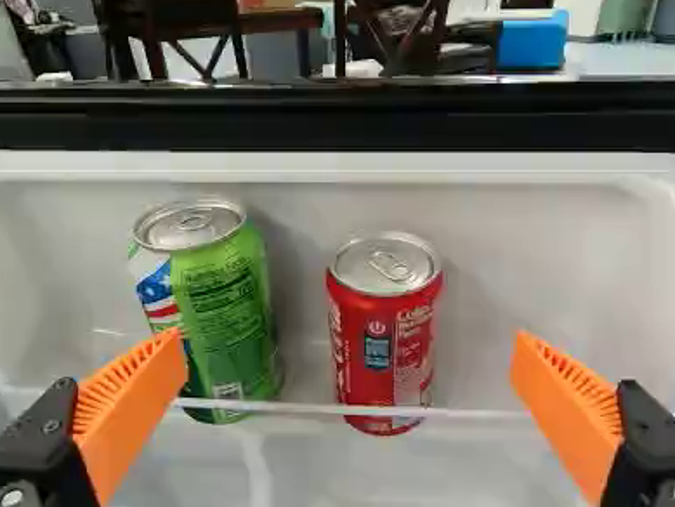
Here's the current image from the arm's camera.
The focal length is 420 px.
### If the items were listed from top to bottom as they appear in the image, would the green can at pixel (209,306) come after the thin pale rail at pixel (287,410)?
No.

### Is it wrong to say that the red can at pixel (382,335) sits left of the green can at pixel (209,306) from the camera's point of view?
Yes.

### Which direction of camera yaw, left or right, would take the blue box at pixel (535,40) farther from the middle of the image?
Left.

### An arrow drawn on the photo from the red can at pixel (382,335) to the green can at pixel (209,306) points which way horizontally, right or left?
Left.

